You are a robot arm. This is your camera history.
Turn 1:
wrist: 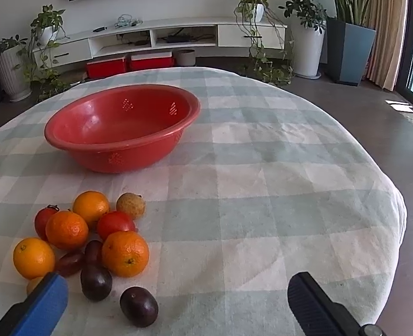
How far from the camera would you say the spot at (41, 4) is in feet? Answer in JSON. {"answer_ft": 5.7}
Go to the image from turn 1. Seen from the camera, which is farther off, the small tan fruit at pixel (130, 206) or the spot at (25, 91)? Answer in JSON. {"answer": "spot at (25, 91)"}
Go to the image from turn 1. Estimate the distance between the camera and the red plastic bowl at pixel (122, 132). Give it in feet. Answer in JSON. {"answer_ft": 1.3}
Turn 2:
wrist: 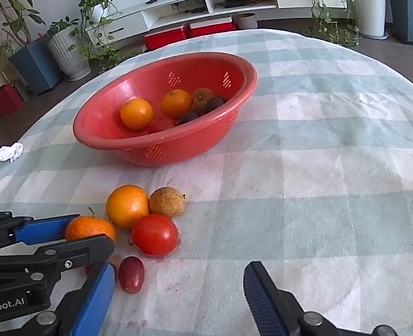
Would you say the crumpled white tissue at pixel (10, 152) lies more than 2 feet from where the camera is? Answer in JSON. {"answer": false}
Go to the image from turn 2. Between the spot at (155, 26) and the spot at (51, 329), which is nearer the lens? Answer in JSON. {"answer": "spot at (51, 329)"}
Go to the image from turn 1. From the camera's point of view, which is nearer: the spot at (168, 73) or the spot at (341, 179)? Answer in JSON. {"answer": "spot at (341, 179)"}
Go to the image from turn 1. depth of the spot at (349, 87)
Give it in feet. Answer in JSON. {"answer_ft": 6.6}
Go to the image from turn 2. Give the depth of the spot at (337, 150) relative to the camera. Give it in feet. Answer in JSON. {"answer_ft": 0.8}
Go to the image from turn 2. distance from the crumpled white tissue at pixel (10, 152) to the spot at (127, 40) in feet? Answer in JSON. {"answer_ft": 7.1}
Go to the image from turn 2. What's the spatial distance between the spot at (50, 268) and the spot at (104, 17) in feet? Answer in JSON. {"answer_ft": 7.3}
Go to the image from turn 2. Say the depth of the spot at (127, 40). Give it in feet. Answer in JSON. {"answer_ft": 7.1}
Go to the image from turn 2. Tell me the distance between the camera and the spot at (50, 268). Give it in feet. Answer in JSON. {"answer_ft": 0.4}
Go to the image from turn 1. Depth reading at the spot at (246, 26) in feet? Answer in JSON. {"answer_ft": 5.9}
